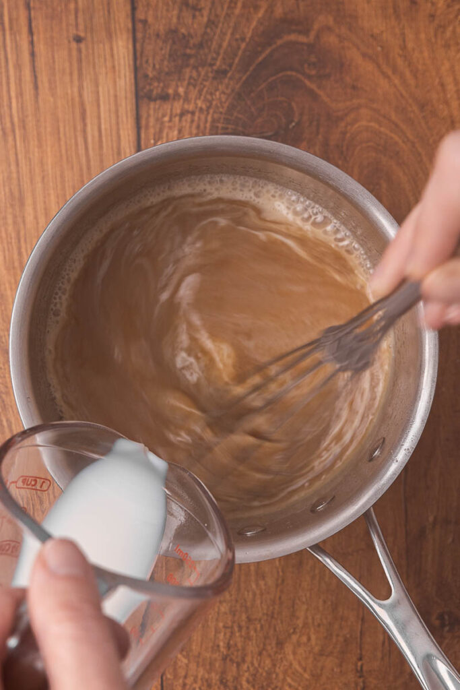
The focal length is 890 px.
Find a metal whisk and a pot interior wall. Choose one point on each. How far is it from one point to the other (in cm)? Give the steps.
Metal whisk: at (312, 356), depth ≈ 43.2 cm
Pot interior wall: at (343, 209), depth ≈ 41.1 cm
Difference in the image plane ≈ 7.0 cm
Depth difference = 43.2 - 41.1 = 2.1 cm
Total distance = sqrt(difference in the image plane^2 + depth difference^2) = sqrt(7.0^2 + 2.1^2) = 7.3 cm
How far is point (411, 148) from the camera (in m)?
0.448
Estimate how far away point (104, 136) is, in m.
0.439
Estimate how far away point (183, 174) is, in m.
0.414
